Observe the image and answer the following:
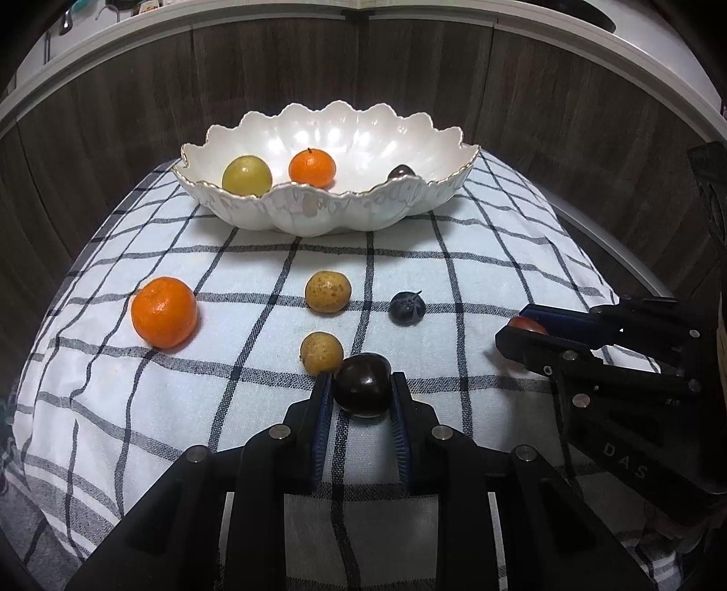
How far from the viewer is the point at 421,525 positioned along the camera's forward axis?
0.307 ft

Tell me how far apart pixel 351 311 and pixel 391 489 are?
10.3 cm

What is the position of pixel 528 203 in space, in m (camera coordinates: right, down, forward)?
(0.200, -0.127, 0.273)

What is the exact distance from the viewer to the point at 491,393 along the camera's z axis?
0.444 feet

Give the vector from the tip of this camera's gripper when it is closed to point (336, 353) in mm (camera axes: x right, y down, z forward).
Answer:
(-11, -14, 2)

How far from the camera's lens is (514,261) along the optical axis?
8.06 inches

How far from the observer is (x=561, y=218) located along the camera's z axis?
1.443 feet

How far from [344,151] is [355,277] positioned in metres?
0.224

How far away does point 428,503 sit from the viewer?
10.0 centimetres

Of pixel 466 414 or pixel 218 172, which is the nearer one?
pixel 466 414

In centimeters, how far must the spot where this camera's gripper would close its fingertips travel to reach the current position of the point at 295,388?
3.4

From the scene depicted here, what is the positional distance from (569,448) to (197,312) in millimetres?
244

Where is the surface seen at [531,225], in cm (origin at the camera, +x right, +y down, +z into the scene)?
(17.5, -8.7, 23.9)

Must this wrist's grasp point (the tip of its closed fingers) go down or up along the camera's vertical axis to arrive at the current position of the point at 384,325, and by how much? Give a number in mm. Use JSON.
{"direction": "up", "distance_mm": 26}

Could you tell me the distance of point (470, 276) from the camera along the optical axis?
19.3 centimetres

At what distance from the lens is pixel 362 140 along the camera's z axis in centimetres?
31.4

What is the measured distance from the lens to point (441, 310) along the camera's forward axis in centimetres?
17.2

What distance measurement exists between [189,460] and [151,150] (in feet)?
2.010

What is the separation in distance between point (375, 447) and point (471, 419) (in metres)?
0.051

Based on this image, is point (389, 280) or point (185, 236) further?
point (185, 236)

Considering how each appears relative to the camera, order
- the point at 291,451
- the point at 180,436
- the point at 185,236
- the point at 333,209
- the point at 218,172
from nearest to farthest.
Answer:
the point at 291,451
the point at 180,436
the point at 333,209
the point at 185,236
the point at 218,172

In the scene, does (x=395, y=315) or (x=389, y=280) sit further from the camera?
(x=389, y=280)

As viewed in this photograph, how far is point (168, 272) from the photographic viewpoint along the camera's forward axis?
186 millimetres

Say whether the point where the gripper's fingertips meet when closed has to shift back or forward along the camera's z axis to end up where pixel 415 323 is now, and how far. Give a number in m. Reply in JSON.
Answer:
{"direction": "forward", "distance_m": 0.035}

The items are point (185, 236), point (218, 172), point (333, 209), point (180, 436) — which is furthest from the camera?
point (218, 172)

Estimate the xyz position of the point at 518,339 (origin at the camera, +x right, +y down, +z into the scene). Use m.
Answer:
(0.078, 0.015, 0.122)

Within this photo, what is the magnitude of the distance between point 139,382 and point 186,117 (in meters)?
0.559
